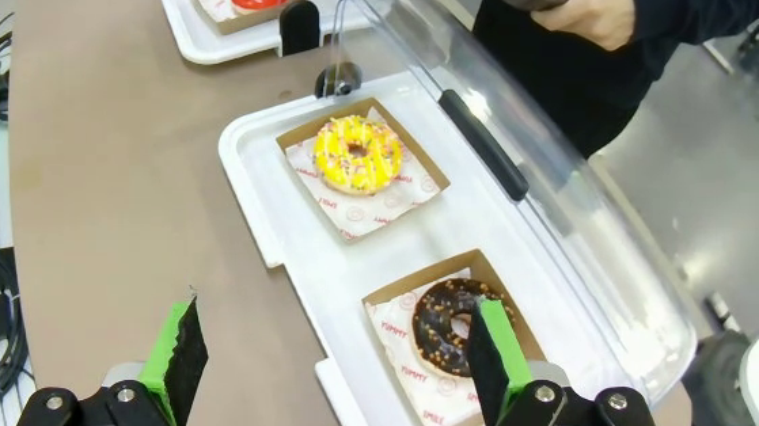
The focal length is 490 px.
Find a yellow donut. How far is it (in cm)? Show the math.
Pixel: (356, 151)
Endpoints: (314, 155), (401, 155)
Span in pixels = 401 - 314 = 87 px
Actual span ≈ 9.2 cm
Depth = focal length * actual span / span in pixels = 490 * 9.2 / 87 = 51.8 cm
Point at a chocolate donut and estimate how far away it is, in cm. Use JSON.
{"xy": [450, 300], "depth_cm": 42.1}
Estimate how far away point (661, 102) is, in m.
1.99
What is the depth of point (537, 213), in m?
0.29
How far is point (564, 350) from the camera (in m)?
0.42
